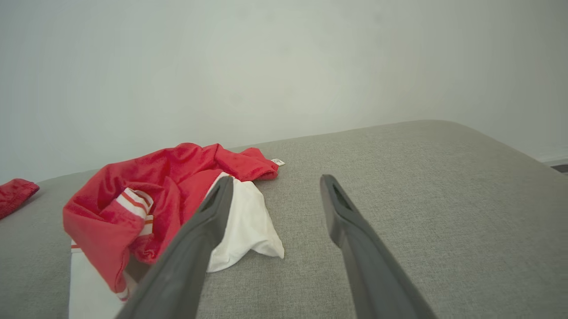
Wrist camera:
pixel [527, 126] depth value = 0.60 m.
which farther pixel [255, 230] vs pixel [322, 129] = Pixel [322, 129].
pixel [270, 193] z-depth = 0.29 m.
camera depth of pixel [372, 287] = 0.06 m.
